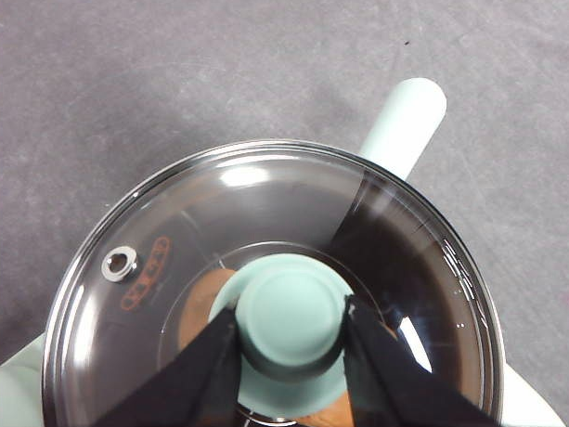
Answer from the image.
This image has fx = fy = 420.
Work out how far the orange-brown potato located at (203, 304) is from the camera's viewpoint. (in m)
Approx. 0.161 m.
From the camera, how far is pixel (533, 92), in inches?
Approx. 15.1 in.
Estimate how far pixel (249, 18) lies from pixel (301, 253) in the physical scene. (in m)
Approx. 0.305 m.
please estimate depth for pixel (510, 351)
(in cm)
Approx. 29.3 cm.
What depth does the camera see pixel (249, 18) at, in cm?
Approx. 40.0 cm.
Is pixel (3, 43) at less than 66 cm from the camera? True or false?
True.
